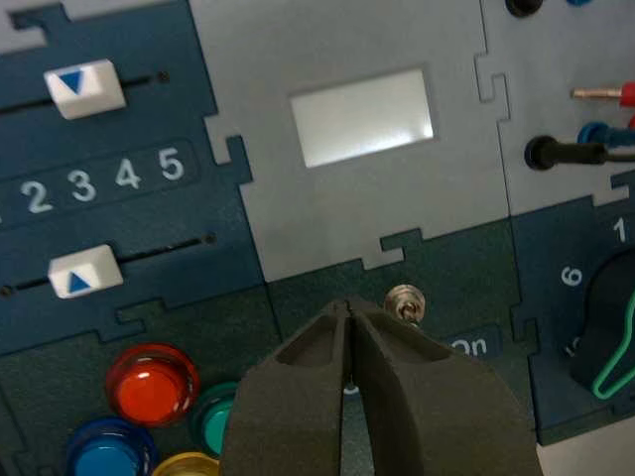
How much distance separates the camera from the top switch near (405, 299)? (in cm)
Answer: 16.8
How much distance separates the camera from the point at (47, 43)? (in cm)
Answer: 13.4
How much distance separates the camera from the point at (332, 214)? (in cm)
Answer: 15.9
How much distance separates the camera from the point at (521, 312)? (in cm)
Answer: 18.0
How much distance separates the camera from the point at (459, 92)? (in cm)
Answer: 15.8
